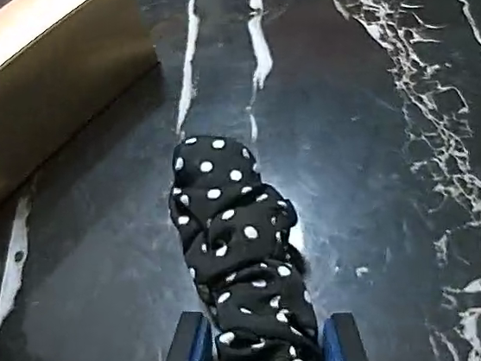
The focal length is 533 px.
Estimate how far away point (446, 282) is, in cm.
13.6
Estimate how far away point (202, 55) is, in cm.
20.9
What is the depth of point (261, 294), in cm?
11.4
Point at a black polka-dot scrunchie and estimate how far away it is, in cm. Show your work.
Pixel: (251, 279)
Opposite edges: (209, 318), (308, 294)
Apparent span = sqrt((308 - 209)^2 + (318 - 294)^2) = 102 px
Actual span ≈ 2.3 cm
Depth = focal length * actual span / apparent span = 533 * 2.3 / 102 = 12.0 cm
